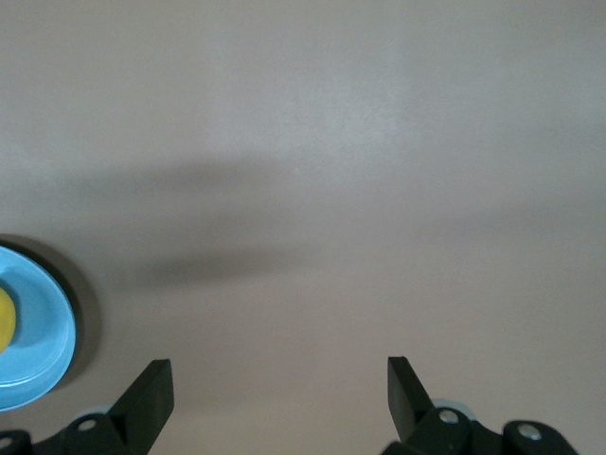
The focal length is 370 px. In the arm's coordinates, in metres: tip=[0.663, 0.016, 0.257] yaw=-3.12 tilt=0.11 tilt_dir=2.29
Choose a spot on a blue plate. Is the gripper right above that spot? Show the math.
Blue plate: at (43, 332)
Going straight down, the gripper lands at: (277, 236)
Error right in the picture ≈ -0.266 m
Error up in the picture ≈ -0.101 m
Picture right, in the arm's axes = (cos(yaw), sin(yaw)) = (cos(-3.12), sin(-3.12)) = (-1.000, -0.022)
Picture up, in the arm's axes = (-sin(yaw), cos(yaw)) = (0.022, -1.000)
Move = error right × picture right + error up × picture up = -0.266 × (-1.000, -0.022) + (-0.101) × (0.022, -1.000) = (0.264, 0.107) m
Target = tip + move = (0.663, 0.016) + (0.264, 0.107) = (0.927, 0.123) m
Distance to move = √(0.264² + 0.107²) = 0.285 m
Lined up (within 0.02 m)? 0.285 ≥ 0.02, so no
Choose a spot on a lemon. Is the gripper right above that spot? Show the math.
Lemon: at (5, 320)
Going straight down, the gripper lands at: (277, 236)
Error right in the picture ≈ -0.282 m
Error up in the picture ≈ -0.073 m
Picture right, in the arm's axes = (cos(yaw), sin(yaw)) = (cos(-3.12), sin(-3.12)) = (-1.000, -0.022)
Picture up, in the arm's axes = (-sin(yaw), cos(yaw)) = (0.022, -1.000)
Move = error right × picture right + error up × picture up = -0.282 × (-1.000, -0.022) + (-0.073) × (0.022, -1.000) = (0.280, 0.079) m
Target = tip + move = (0.663, 0.016) + (0.280, 0.079) = (0.943, 0.095) m
Distance to move = √(0.280² + 0.079²) = 0.291 m
Lined up (within 0.02 m)? 0.291 ≥ 0.02, so no
